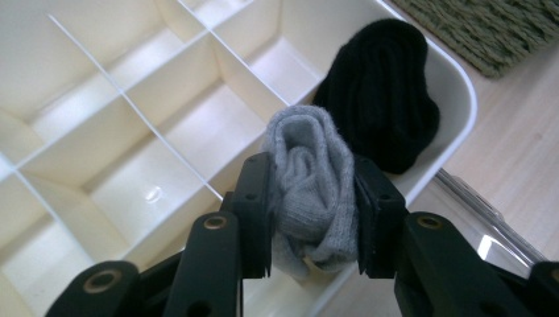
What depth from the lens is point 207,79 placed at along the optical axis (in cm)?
18.9

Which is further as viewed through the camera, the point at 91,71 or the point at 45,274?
the point at 91,71

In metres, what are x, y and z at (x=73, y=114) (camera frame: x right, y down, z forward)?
(-0.134, -0.028, 0.184)

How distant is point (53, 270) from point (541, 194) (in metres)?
0.315

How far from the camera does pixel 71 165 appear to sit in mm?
152

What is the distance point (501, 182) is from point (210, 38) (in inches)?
8.48

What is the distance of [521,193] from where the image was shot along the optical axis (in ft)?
0.647

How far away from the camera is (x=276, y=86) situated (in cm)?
20.2

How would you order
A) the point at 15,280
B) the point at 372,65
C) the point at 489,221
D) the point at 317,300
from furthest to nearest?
the point at 489,221 → the point at 15,280 → the point at 372,65 → the point at 317,300

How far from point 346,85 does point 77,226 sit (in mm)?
142

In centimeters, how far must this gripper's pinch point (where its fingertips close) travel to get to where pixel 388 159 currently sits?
4.1

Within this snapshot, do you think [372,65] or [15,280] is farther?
[15,280]

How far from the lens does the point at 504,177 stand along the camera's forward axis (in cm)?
19.9

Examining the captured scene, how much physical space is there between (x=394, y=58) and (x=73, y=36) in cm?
18.0

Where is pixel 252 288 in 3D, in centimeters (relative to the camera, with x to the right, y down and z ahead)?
(-1.5, 7.4, 16.2)

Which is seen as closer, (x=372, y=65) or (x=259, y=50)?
(x=372, y=65)

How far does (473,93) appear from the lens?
0.410 ft

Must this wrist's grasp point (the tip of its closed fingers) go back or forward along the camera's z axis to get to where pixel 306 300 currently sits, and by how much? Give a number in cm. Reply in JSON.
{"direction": "back", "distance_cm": 2.3}

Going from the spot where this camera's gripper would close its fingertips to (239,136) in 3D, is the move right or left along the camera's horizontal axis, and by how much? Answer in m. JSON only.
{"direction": "left", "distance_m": 0.037}

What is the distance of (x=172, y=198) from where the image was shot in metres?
0.176

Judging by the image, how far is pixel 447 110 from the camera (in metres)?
0.134

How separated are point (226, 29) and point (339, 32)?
0.216 feet

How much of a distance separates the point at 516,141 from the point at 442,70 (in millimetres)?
128

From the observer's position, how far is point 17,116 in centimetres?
17.4

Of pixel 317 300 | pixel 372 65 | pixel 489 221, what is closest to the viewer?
pixel 317 300

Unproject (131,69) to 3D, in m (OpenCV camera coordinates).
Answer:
(-0.102, -0.061, 0.196)

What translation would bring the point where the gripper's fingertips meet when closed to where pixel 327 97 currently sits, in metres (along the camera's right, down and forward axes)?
(0.014, -0.038, 0.033)
